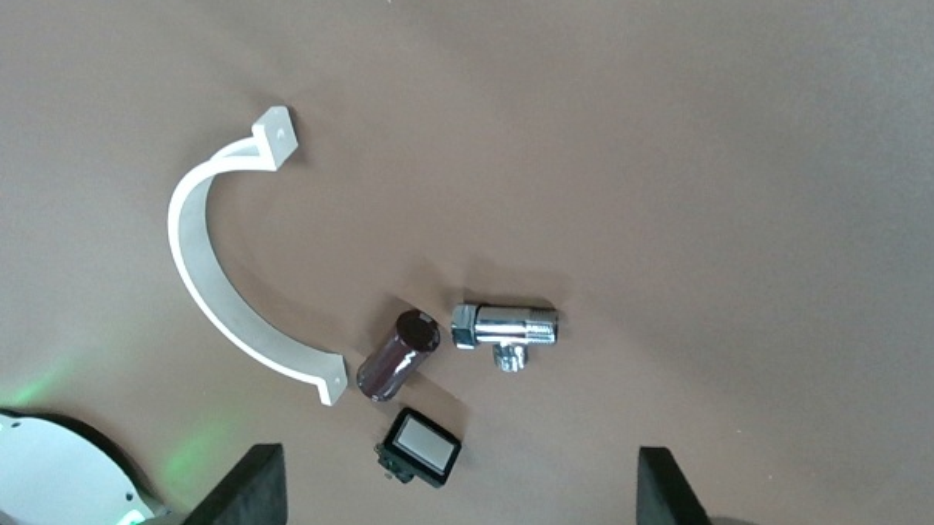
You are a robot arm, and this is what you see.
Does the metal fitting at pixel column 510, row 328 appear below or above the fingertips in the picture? above
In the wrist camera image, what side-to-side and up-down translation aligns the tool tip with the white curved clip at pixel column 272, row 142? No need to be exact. left: 4 in; up: 4 in
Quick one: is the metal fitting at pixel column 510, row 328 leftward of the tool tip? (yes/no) no
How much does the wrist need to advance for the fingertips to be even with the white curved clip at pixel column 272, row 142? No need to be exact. around 6 in
